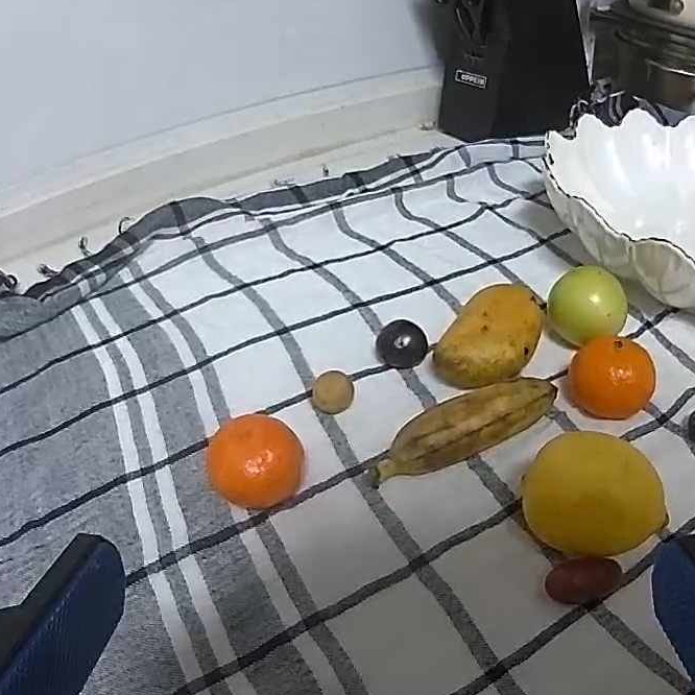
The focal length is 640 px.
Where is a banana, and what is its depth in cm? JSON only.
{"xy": [466, 427], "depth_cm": 30.4}
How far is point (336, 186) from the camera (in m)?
0.551
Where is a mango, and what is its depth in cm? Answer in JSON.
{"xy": [492, 332], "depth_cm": 34.5}
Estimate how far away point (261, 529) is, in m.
0.287
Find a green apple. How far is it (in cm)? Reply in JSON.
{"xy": [585, 304], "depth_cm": 35.7}
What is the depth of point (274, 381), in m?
0.366
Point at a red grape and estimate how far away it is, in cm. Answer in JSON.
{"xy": [581, 578], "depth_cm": 24.4}
